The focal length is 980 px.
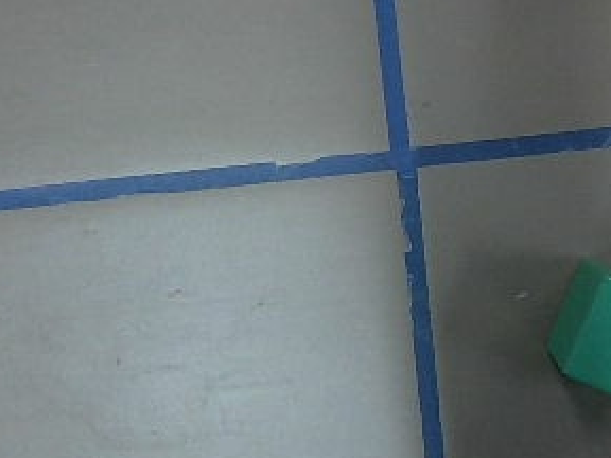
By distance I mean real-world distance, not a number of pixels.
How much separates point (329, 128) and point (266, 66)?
43 millimetres

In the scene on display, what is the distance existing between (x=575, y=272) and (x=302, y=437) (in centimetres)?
16.0

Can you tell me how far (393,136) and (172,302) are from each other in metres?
0.14

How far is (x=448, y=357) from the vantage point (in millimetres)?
495

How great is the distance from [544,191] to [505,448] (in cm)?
13.1

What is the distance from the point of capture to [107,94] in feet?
1.61

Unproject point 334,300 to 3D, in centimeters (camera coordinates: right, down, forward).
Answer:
(1.5, 3.5, 49.5)

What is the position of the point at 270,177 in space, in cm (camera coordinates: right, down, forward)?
(-1.7, -2.6, 48.9)

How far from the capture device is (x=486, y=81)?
0.48 m

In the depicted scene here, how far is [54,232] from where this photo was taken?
0.50 m

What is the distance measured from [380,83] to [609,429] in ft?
0.69

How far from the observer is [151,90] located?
0.49 m

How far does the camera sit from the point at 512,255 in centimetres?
48.6

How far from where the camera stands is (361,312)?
19.49 inches

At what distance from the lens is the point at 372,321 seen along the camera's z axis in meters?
0.49

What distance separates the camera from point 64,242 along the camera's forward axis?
500 millimetres

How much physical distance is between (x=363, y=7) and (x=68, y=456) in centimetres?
26.8

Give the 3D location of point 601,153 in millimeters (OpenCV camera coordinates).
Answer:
(147, -37, 476)
